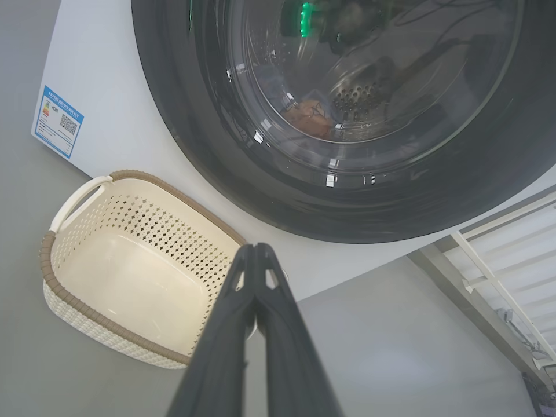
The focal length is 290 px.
[request] Which is the closer of the two, point (271, 125) or point (324, 259)? Tell me briefly.
[reply] Looks like point (271, 125).
[request] Which is the closer of the two, point (243, 207) or point (417, 171)? Tell me briefly.
[reply] Looks like point (417, 171).
[request] Which is the closer of the two, point (5, 164) or point (444, 129)? Tell me briefly.
[reply] Looks like point (444, 129).
[request] Point (99, 367) — depth? Tell me briefly.
[reply] Roughly 373 mm.
[request] Any idea how far point (243, 207) is from point (99, 367)? Tell me briefly.
[reply] About 296 mm, straight-line.
[request] What is the true 3D distance from point (324, 259) to point (5, 164)? Tell me briefly.
[reply] Approximately 551 mm.
